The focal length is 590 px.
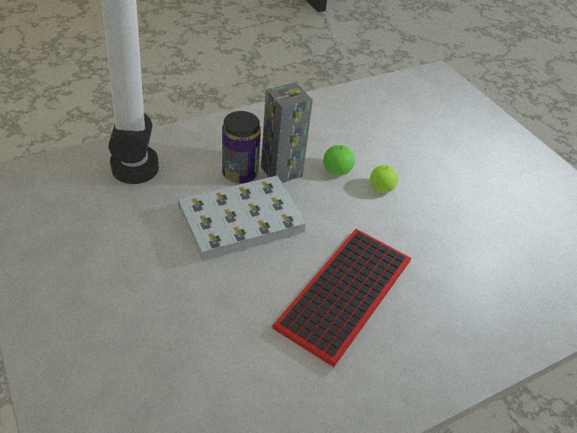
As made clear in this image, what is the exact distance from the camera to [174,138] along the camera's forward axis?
1407mm

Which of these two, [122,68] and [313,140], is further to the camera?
[313,140]

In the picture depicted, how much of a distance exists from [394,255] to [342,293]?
14.6cm

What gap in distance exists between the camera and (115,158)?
1.242 metres

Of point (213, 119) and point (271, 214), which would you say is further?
point (213, 119)

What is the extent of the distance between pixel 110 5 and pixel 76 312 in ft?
1.763

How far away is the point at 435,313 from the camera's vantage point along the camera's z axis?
3.650 ft

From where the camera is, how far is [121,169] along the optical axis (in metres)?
1.267

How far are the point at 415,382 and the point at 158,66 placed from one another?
7.054 ft

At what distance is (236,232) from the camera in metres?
1.174

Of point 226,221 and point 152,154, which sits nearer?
point 226,221

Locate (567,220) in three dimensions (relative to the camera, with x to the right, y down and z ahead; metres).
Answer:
(0.624, 0.009, 1.322)

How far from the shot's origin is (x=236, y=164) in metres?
1.271

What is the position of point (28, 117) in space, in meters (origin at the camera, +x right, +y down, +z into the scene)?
(-1.053, -0.399, 2.396)

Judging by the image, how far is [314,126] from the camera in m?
1.486

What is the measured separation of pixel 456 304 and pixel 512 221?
11.44 inches

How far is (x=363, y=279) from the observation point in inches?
44.63
